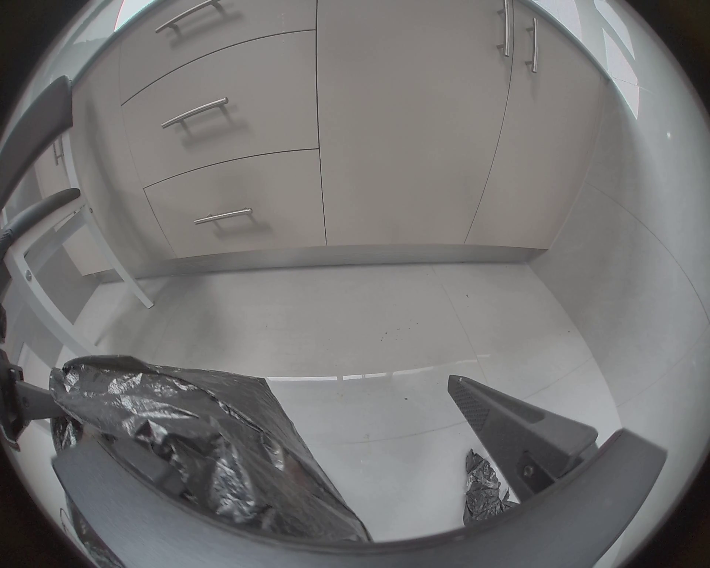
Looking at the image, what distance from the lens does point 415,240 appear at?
468mm

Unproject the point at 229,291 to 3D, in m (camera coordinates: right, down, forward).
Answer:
(-0.367, 0.022, 0.499)

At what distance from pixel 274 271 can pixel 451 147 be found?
56.1 cm

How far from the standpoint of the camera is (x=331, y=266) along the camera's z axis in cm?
58.1

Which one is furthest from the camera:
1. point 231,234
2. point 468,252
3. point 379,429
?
point 468,252

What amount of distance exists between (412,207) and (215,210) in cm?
45.3

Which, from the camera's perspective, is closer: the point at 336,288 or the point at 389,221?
the point at 389,221

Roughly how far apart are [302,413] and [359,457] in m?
0.124

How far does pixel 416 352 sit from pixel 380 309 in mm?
135

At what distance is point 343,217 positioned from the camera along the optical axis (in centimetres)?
41.2

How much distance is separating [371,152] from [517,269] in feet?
2.256

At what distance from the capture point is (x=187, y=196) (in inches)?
12.69

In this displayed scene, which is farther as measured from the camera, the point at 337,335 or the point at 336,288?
the point at 336,288

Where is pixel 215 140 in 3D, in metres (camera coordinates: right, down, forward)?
(-0.267, -0.274, 0.259)

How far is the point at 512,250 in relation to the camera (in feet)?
1.927

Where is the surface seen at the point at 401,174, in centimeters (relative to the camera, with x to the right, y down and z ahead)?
(9.4, -22.2, 35.1)

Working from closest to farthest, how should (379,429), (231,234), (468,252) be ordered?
(379,429) < (231,234) < (468,252)

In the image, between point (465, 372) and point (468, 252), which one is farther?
point (468, 252)

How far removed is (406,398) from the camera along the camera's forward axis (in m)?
0.319

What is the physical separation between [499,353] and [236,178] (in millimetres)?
701

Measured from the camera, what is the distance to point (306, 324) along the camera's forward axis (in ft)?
1.424

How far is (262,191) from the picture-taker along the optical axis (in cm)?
35.1

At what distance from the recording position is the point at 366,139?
0.985 ft
